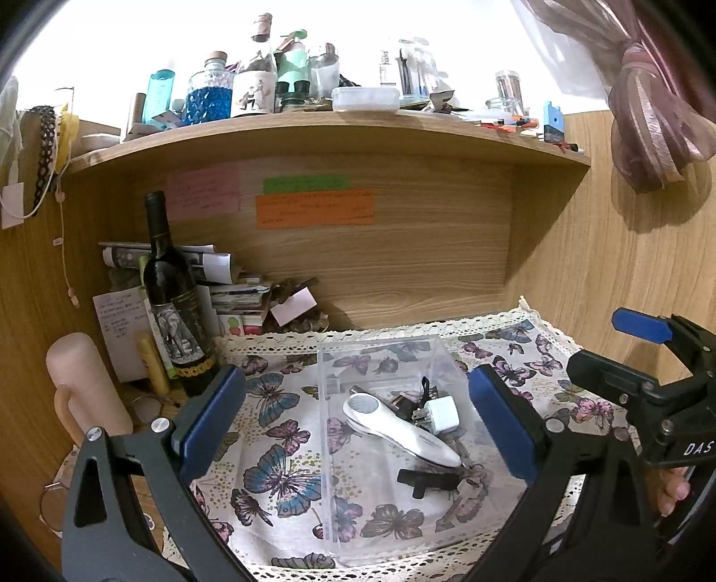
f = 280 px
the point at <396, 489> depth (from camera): 0.214 m.
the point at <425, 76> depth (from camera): 0.368 m.
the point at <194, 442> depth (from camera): 0.062 m.
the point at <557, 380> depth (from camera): 0.334 m.
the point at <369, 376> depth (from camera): 0.388 m.
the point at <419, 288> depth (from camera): 0.543 m.
